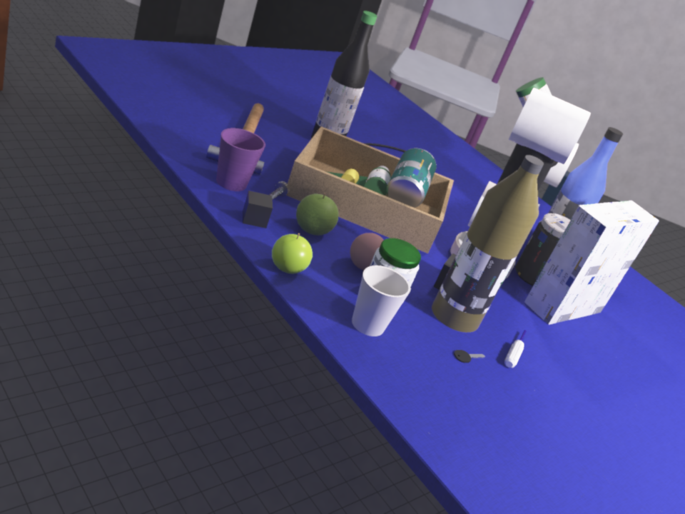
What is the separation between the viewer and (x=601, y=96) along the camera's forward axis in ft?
12.078

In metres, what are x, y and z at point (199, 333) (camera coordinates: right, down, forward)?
(-0.389, 0.206, 2.083)

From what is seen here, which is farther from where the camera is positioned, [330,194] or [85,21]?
[85,21]

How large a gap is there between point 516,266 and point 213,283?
106.0cm

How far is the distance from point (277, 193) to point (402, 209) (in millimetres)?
235

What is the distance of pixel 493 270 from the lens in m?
1.223

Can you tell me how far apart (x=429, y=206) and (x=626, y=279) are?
1.487 feet

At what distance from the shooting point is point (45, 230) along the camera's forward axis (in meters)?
2.232

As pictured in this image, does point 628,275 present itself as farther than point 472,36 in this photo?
No

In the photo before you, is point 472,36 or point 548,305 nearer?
point 548,305

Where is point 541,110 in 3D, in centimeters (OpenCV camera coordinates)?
(32.7, -24.0, 125.6)

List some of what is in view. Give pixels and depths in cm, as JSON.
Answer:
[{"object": "cup", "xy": [377, 303], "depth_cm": 115.7}, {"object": "screwdriver", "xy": [514, 353], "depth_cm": 125.7}]

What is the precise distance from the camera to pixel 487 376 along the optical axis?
1212 millimetres

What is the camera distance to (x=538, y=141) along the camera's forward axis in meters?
1.271

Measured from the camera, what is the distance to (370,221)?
1.468 metres

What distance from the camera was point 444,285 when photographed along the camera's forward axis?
1.284 meters

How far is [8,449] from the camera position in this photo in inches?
63.03

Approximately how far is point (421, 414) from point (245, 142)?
63.9 cm
